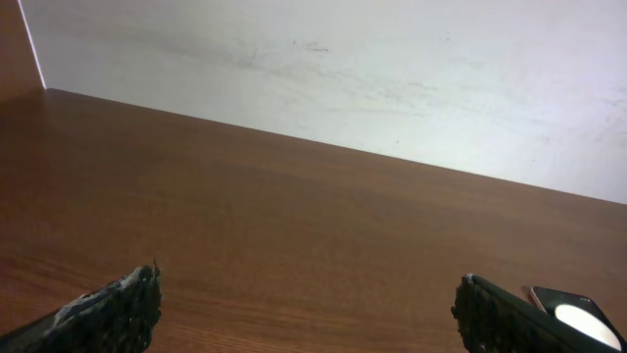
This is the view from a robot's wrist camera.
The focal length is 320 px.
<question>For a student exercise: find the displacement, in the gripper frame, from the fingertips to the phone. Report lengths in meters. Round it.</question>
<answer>right 0.28 m, then down 0.21 m, then forward 0.18 m</answer>
